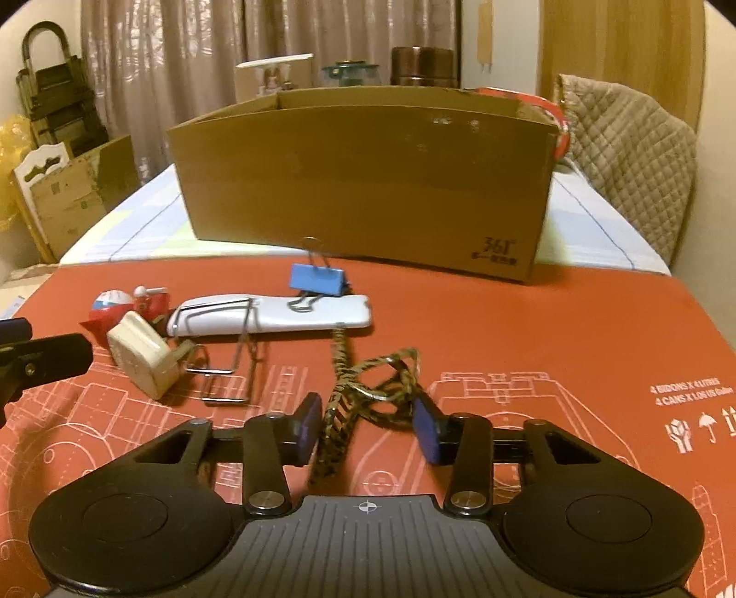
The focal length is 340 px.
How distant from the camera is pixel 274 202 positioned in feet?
0.92

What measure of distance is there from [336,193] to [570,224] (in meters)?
0.28

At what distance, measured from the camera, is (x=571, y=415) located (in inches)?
6.65

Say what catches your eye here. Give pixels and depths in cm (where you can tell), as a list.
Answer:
- open brown cardboard box (368, 175): 24.1 cm
- braided cord (350, 396)

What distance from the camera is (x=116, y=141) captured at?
2.748 ft

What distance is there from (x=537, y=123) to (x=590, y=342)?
0.16 m

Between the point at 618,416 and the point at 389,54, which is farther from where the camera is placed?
the point at 389,54

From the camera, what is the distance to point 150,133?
4.299 ft

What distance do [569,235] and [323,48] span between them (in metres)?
1.38

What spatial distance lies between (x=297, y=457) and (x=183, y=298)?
0.23 metres

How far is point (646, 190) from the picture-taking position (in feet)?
1.79

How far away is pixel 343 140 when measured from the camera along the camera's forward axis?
0.23 m

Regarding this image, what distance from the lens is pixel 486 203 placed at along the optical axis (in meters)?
0.23

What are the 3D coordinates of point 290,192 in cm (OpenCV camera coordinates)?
(-6.4, -10.5, 27.0)

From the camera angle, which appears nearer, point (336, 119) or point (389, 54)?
point (336, 119)

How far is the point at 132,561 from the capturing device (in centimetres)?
3.4

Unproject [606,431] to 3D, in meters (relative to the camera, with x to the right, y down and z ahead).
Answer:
(0.141, 0.067, 0.156)
